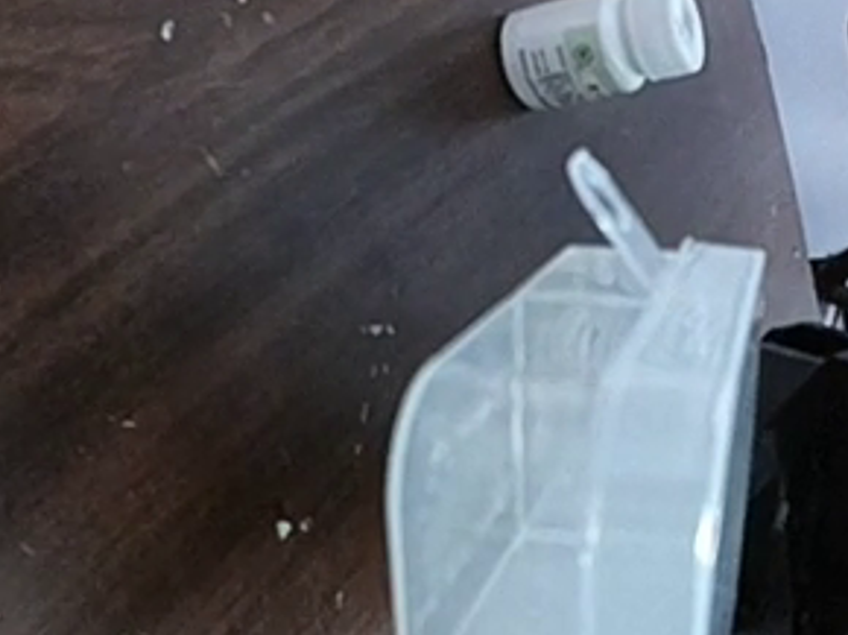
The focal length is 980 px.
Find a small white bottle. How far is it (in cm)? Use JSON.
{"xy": [597, 45], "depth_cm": 24.0}
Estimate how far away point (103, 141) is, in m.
0.14
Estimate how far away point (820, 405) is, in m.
0.19
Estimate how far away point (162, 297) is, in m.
0.15
